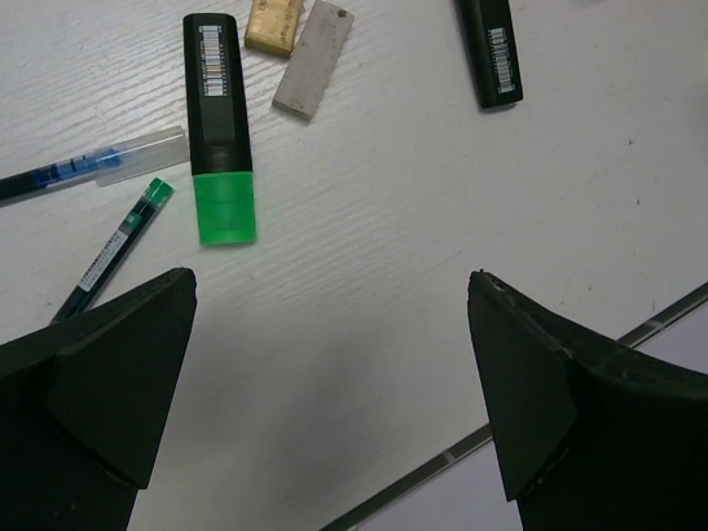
* **gripper opening for the whitish eraser at 324,35:** 0.8 inches
* **longest extent of the whitish eraser at 324,35:** 2.2 inches
* **the green highlighter long side:** 4.1 inches
